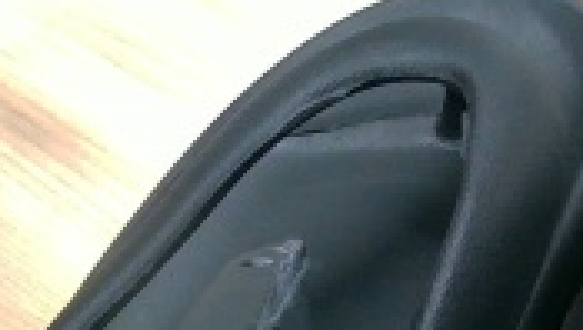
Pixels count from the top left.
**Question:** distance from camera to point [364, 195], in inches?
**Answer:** 7.1

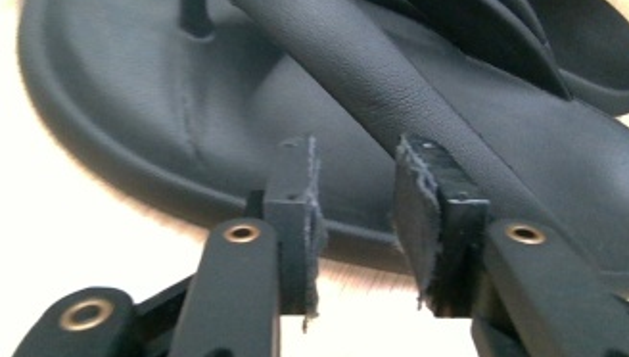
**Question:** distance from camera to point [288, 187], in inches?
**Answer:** 3.2

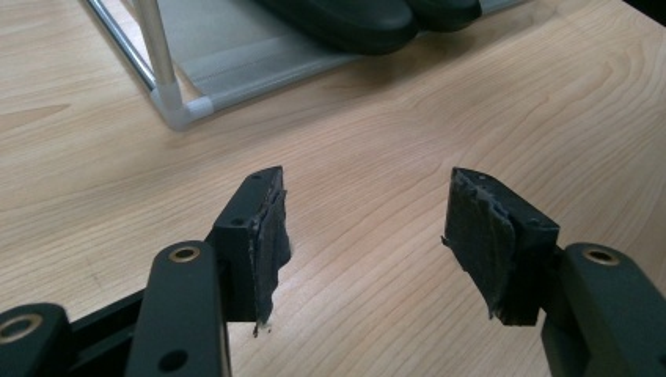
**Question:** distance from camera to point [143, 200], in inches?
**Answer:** 6.9

